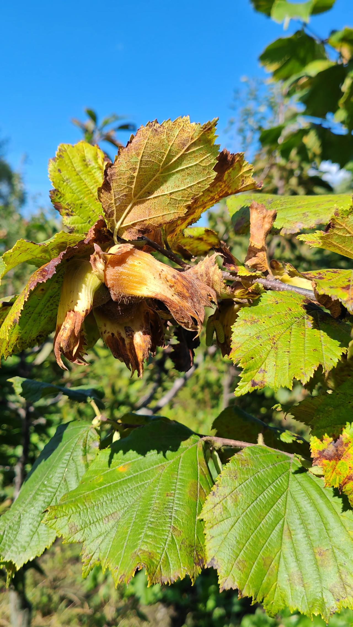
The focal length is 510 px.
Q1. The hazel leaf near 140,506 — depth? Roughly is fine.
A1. About 24 cm

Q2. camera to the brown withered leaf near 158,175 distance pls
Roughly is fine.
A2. About 20 cm

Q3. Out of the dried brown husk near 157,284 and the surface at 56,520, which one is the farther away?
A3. The surface at 56,520

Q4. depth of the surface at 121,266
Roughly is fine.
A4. About 20 cm

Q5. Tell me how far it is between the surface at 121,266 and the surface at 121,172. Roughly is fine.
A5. About 4 cm

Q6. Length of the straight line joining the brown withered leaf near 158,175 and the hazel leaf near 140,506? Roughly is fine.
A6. About 15 cm

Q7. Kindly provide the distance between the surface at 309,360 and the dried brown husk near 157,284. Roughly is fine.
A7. About 7 cm

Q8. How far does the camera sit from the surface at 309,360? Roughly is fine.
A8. About 20 cm

